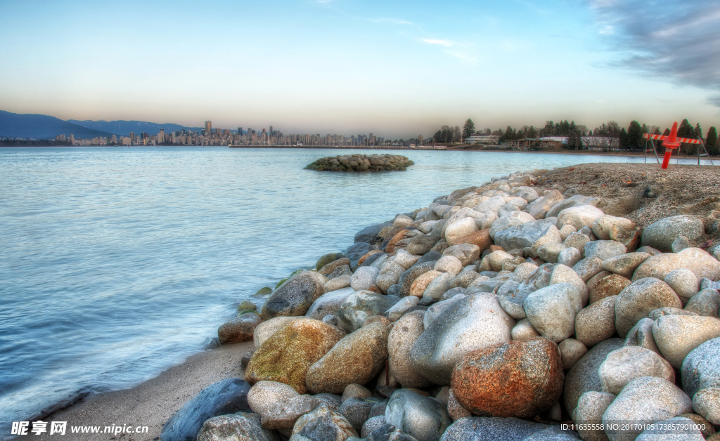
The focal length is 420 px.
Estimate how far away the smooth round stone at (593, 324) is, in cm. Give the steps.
Edges: (617, 295), (577, 340)
Real size ~ 40.2 cm
Apparent size = sqrt((617 - 577)**2 + (340 - 295)**2) = 60 px
Distance from the camera = focal length * real size / apparent size = 420 * 40.2 / 60 = 281.4 cm
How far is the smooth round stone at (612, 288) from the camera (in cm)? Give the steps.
Edges: (589, 295), (631, 281)
Real size ~ 33.0 cm
Apparent size = sqrt((631 - 589)**2 + (295 - 281)**2) = 44 px
Distance from the camera = focal length * real size / apparent size = 420 * 33.0 / 44 = 315.0 cm
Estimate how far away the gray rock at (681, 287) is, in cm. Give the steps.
Edges: (672, 270), (693, 295)
Real size ~ 21.6 cm
Apparent size = sqrt((693 - 672)**2 + (295 - 270)**2) = 33 px
Distance from the camera = focal length * real size / apparent size = 420 * 21.6 / 33 = 274.9 cm
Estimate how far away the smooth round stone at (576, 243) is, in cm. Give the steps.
Edges: (563, 241), (584, 252)
Real size ~ 24.7 cm
Apparent size = sqrt((584 - 563)**2 + (252 - 241)**2) = 24 px
Distance from the camera = focal length * real size / apparent size = 420 * 24.7 / 24 = 432.2 cm
